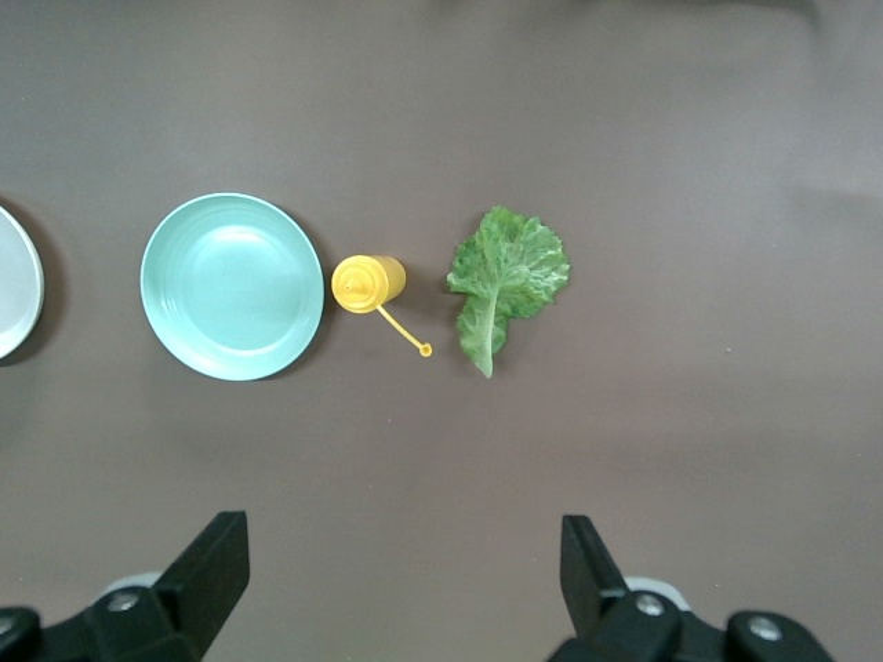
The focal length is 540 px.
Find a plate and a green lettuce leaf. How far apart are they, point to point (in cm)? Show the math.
Plate: pixel (231, 269), depth ≈ 58.1 cm
Green lettuce leaf: pixel (511, 269), depth ≈ 55.2 cm
Offset in the image plane ≈ 30.2 cm
Depth offset = 58.1 - 55.2 = 2.9 cm
Distance = sqrt(offset in the image plane^2 + depth offset^2) = sqrt(30.2^2 + 2.9^2) = 30.3 cm
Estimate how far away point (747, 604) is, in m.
0.62
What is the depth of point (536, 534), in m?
0.62
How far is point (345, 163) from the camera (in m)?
0.56
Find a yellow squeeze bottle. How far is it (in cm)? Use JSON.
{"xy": [366, 282], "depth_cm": 43.1}
